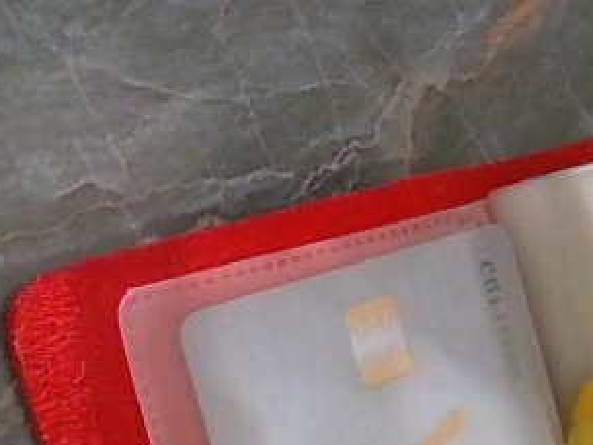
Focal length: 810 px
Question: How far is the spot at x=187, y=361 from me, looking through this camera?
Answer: It's 92 millimetres away.

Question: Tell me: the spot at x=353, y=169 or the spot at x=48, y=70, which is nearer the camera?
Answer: The spot at x=48, y=70 is nearer.

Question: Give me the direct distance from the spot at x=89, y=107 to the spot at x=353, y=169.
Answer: Approximately 41 millimetres.

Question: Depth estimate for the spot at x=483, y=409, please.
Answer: Somewhere near 112 millimetres.

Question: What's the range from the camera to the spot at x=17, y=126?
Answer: Looks like 91 millimetres.

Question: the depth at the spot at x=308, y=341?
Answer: Approximately 101 millimetres.

